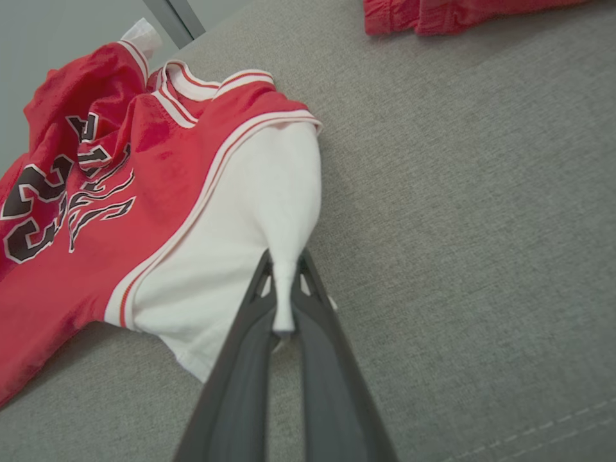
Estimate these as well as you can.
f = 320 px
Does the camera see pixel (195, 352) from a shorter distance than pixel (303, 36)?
Yes
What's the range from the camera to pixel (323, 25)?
10.0 in
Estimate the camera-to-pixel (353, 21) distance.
9.5 in
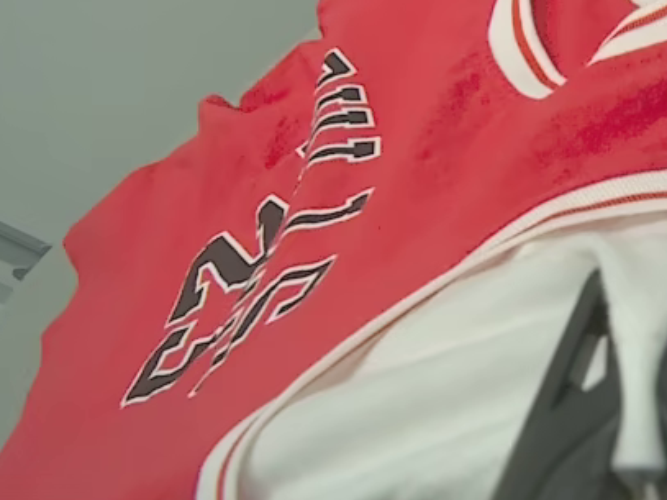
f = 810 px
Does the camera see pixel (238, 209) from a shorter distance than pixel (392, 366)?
No
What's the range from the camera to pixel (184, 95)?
42.4 in
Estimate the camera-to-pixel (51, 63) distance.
42.4 in
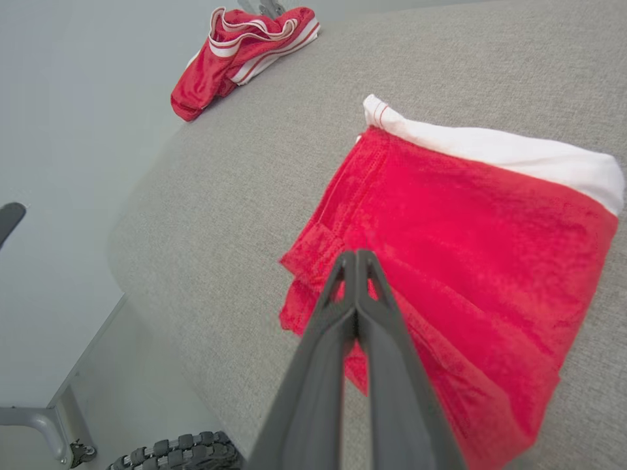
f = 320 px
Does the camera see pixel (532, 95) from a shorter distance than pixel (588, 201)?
No
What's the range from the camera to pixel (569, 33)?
9.6 in
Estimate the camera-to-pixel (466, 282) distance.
6.3 in
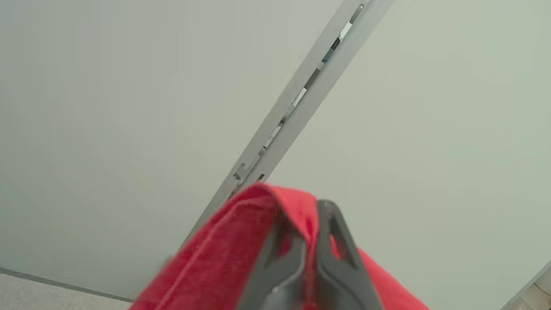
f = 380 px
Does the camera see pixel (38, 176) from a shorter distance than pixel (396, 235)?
Yes
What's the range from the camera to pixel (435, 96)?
32.6 in
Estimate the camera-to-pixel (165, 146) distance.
29.3 in
